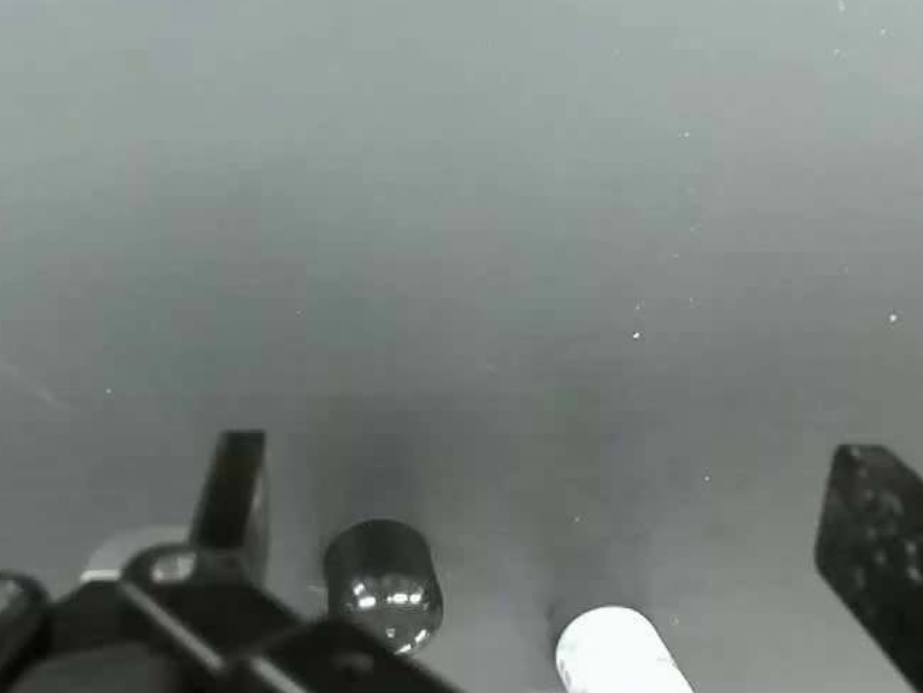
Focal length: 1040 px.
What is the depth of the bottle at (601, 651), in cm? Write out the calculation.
Physical size: about 5.7 cm
Edge pixels: (555, 648), (673, 658)
Apparent size = sqrt((673 - 555)^2 + (658 - 648)^2) = 118 px
Distance = focal length * physical size / apparent size = 1040 * 5.7 / 118 = 50.2 cm
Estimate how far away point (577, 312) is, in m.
0.465
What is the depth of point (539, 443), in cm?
48.7
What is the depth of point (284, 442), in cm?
47.4
